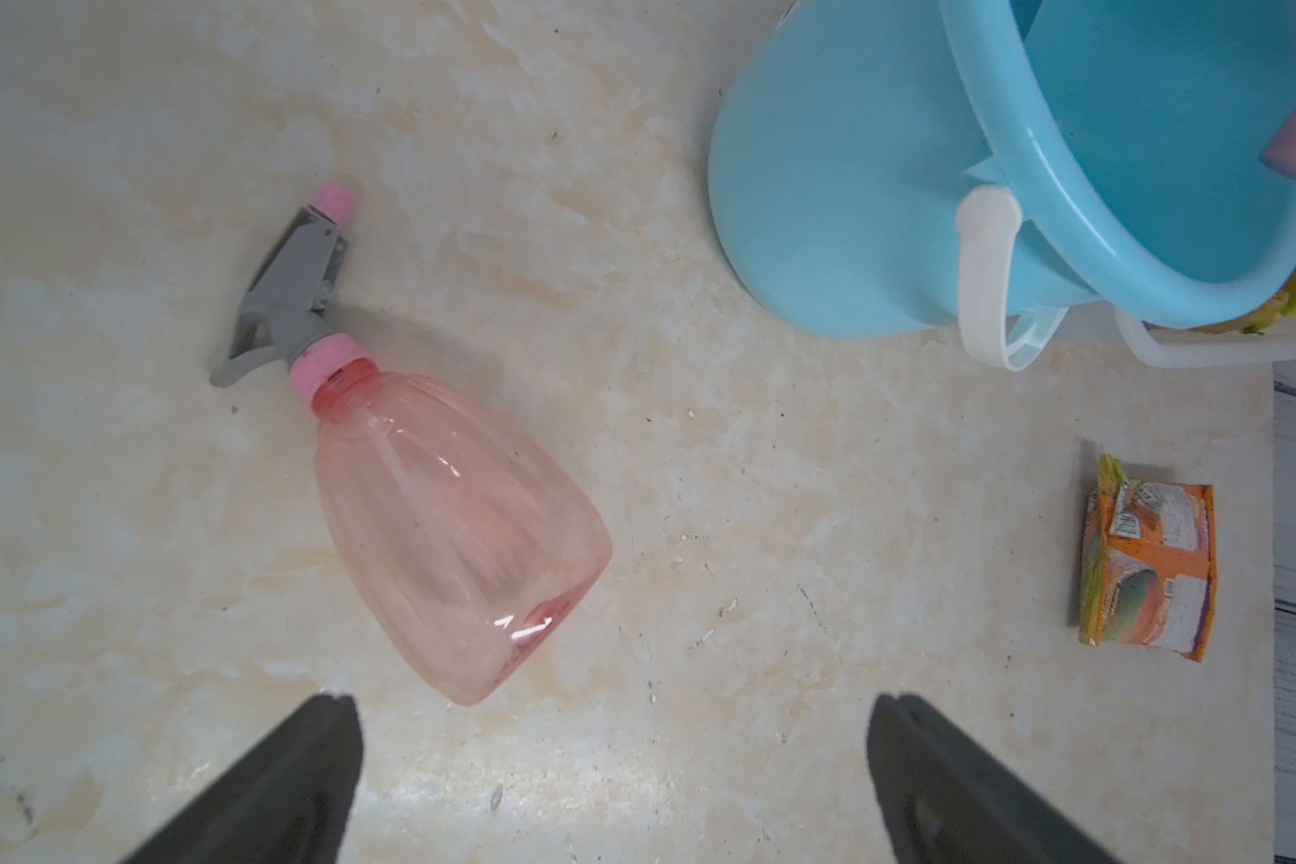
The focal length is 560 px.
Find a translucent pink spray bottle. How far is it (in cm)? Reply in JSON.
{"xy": [470, 536], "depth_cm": 18.9}
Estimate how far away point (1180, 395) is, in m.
0.51
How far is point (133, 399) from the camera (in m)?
0.22
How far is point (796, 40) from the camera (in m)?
0.23
